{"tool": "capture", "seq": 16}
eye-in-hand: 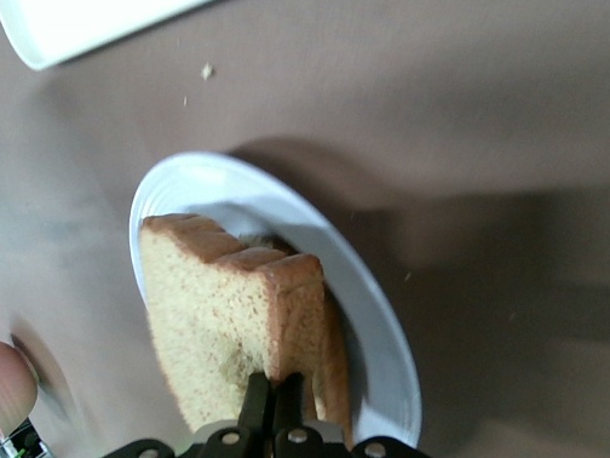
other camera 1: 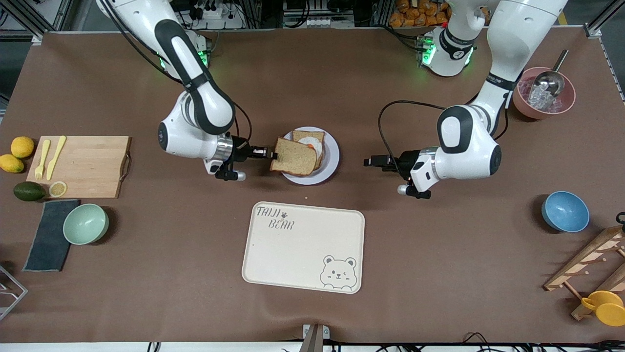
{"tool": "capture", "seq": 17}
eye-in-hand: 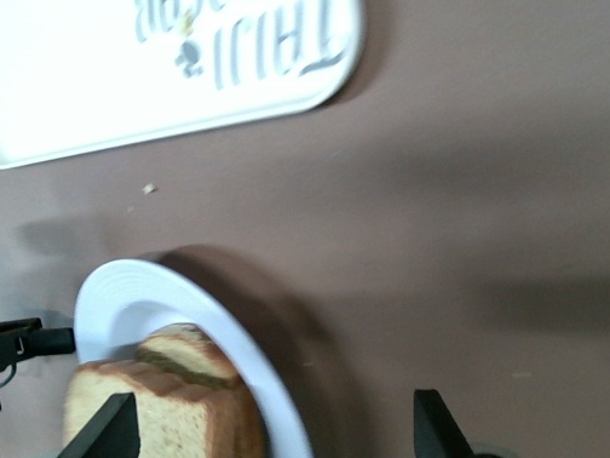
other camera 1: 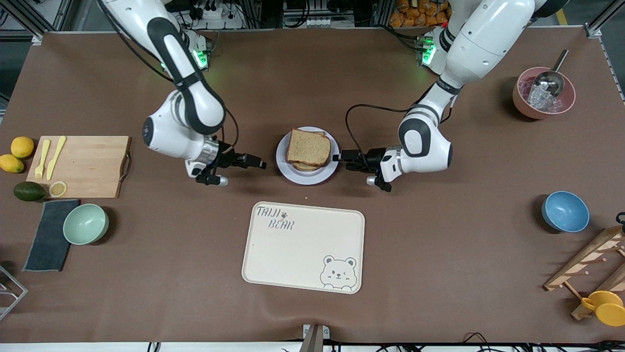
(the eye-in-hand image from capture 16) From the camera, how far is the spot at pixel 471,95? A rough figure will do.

17 centimeters

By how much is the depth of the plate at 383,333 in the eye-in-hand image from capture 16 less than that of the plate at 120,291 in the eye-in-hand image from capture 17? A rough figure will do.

10 centimeters

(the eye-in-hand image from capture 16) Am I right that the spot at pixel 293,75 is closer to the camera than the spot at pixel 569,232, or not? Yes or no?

No

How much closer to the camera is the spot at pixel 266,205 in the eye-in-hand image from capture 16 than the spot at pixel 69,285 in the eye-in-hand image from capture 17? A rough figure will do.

20 centimeters

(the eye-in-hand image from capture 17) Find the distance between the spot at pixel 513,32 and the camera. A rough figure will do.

16 centimeters

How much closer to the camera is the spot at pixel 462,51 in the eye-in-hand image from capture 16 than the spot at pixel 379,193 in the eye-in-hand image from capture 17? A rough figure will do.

5 centimeters

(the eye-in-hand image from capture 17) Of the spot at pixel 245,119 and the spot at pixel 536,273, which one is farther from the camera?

The spot at pixel 245,119

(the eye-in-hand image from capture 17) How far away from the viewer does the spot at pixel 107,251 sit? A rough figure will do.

36 centimeters

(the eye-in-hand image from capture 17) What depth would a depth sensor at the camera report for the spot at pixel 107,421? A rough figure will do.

13 centimeters

